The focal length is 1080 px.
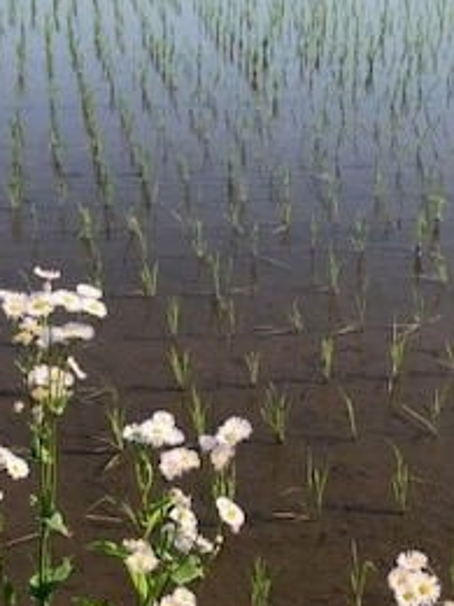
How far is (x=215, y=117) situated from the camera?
749cm

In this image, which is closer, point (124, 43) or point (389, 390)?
point (389, 390)

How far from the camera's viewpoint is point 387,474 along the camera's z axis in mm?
3636

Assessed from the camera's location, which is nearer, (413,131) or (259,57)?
(413,131)

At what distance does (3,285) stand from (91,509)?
187 cm

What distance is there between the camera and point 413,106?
25.7ft

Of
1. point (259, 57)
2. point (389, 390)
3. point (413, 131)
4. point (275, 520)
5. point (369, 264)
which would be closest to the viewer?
point (275, 520)

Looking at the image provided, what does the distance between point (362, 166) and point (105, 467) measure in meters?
3.59

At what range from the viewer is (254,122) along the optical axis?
24.3ft

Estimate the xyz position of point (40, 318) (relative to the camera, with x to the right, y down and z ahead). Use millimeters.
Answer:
(-368, 30, 2113)

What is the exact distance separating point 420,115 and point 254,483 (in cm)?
467

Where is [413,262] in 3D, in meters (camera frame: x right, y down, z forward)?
(0.90, -0.20, 5.31)

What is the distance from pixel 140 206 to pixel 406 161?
1777 mm

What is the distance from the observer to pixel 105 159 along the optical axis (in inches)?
265

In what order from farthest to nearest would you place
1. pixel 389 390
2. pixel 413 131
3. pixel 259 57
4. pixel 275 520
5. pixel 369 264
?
1. pixel 259 57
2. pixel 413 131
3. pixel 369 264
4. pixel 389 390
5. pixel 275 520

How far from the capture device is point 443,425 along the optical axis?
12.8 feet

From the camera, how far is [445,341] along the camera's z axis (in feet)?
14.8

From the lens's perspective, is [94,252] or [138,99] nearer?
[94,252]

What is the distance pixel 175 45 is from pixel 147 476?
6.68 meters

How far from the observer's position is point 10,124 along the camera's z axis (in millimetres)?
7439

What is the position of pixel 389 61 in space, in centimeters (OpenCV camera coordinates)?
(134, -198, 902)

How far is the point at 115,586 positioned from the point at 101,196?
339 cm

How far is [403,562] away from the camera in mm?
1823
